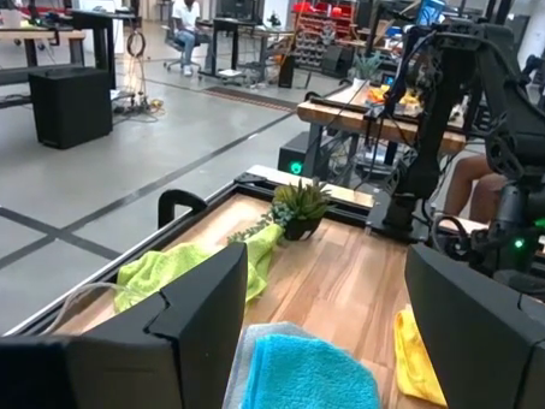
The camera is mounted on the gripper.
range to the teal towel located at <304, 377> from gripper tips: 33.5 cm
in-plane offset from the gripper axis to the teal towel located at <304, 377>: left 0.4 cm; down 25.6 cm
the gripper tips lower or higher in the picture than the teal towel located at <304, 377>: higher
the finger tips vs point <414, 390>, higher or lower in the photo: higher
